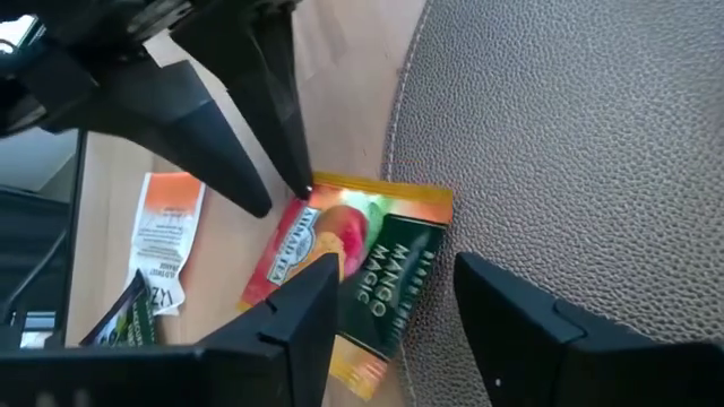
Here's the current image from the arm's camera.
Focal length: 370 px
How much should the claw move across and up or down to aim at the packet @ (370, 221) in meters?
0.009 to the left and 0.004 up

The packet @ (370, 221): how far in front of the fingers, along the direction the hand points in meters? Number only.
0.025

